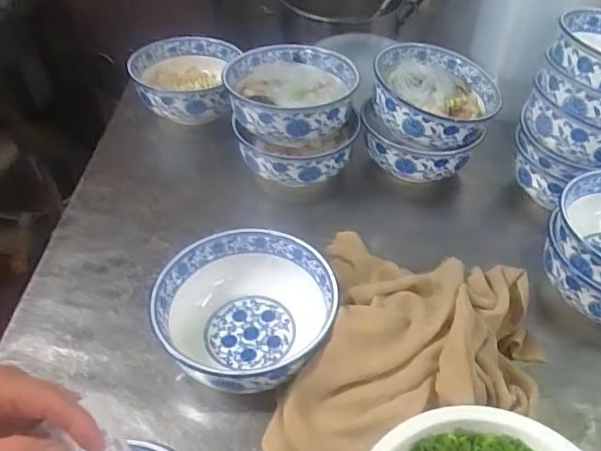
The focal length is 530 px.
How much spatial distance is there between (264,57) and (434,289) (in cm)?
40.8

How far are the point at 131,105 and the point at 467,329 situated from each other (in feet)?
2.146

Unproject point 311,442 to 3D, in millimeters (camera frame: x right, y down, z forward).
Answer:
(9, 187, 452)

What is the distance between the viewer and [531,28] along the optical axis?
78.9 cm

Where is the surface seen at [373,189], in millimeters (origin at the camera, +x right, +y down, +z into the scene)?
(105, -51, 751)

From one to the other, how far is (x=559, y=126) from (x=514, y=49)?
0.278 metres

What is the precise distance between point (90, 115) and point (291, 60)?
36.41 inches

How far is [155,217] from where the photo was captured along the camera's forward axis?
0.705 m

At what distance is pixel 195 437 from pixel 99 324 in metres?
0.171

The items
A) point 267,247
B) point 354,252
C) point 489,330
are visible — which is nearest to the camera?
point 489,330

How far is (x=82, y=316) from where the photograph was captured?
58.7 cm

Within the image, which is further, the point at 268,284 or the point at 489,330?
the point at 268,284

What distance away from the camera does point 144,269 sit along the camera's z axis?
0.636 metres

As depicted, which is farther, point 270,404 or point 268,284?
point 268,284

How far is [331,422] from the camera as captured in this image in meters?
0.453

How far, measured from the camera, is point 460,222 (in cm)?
69.7

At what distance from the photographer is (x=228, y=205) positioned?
28.12 inches

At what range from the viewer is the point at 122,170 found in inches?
30.36

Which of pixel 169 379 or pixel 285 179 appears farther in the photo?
pixel 285 179

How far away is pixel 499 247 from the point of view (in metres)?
0.703

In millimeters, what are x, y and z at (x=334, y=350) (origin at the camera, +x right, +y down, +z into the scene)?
(31, 112, 473)

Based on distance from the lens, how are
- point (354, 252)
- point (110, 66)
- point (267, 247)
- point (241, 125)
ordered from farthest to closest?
1. point (110, 66)
2. point (241, 125)
3. point (354, 252)
4. point (267, 247)

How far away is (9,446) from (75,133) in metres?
1.360
